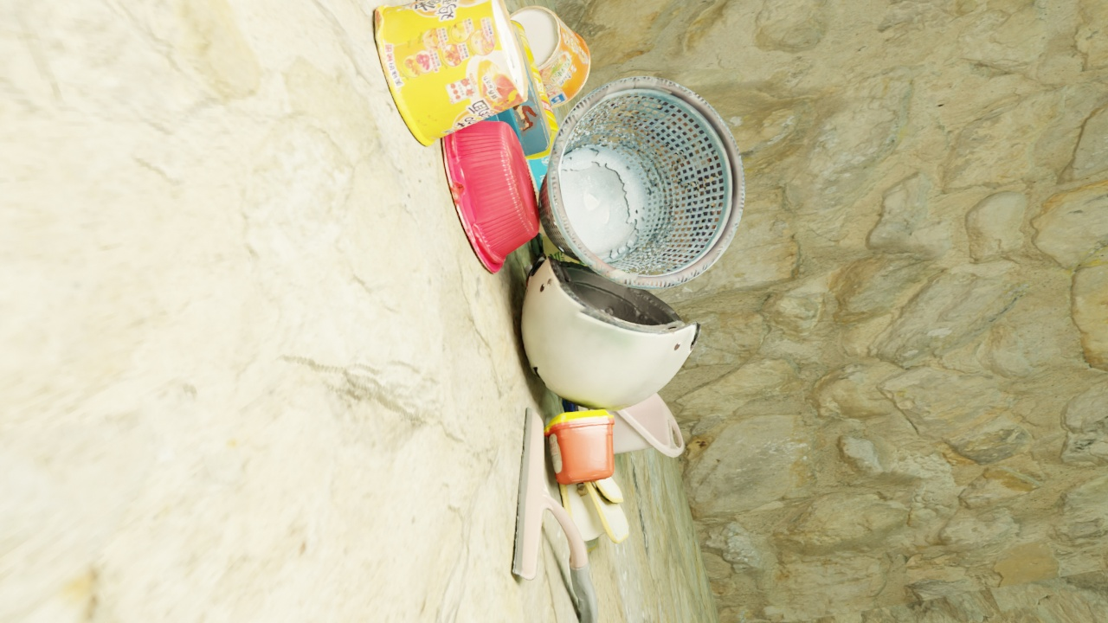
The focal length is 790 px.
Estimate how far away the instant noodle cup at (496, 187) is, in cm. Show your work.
Endpoints: (454, 132), (499, 270)
Actual size ≈ 16.7 cm
Apparent size = √((499 − 454)² + (270 − 132)²) = 145 px
Depth = focal length × actual size ÷ apparent size = 790 × 16.7 ÷ 145 = 91.0 cm
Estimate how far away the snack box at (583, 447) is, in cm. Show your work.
Endpoints: (579, 411), (579, 483)
Actual size ≈ 8.6 cm
Apparent size = 483 − 411 = 72 px
Depth = focal length × actual size ÷ apparent size = 790 × 8.6 ÷ 72 = 94.4 cm
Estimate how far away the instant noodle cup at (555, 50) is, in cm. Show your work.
Endpoints: (527, 6), (571, 99)
Actual size ≈ 17.4 cm
Apparent size = √((571 − 527)² + (99 − 6)²) = 103 px
Depth = focal length × actual size ÷ apparent size = 790 × 17.4 ÷ 103 = 133.5 cm
